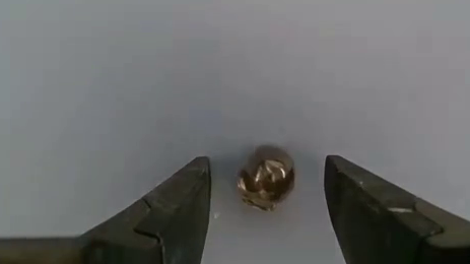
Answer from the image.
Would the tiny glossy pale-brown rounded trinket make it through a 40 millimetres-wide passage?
yes

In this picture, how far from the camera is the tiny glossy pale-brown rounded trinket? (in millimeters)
102 millimetres

